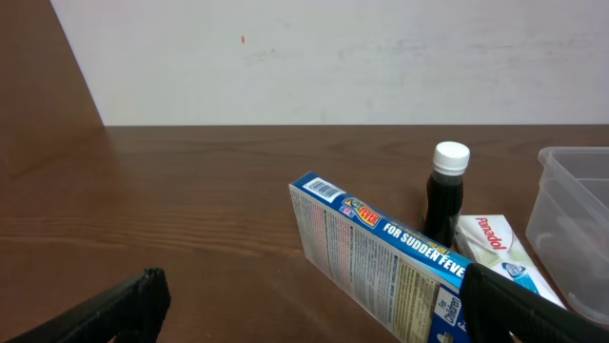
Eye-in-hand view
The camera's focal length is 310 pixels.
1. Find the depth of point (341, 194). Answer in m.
Close to 0.24 m.
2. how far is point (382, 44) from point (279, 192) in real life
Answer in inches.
Estimated: 12 in.
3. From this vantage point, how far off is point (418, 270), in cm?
Roughly 19 cm.
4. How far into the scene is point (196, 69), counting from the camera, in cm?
Around 58 cm.
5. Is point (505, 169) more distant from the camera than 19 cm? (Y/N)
Y.
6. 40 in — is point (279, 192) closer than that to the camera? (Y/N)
Y.
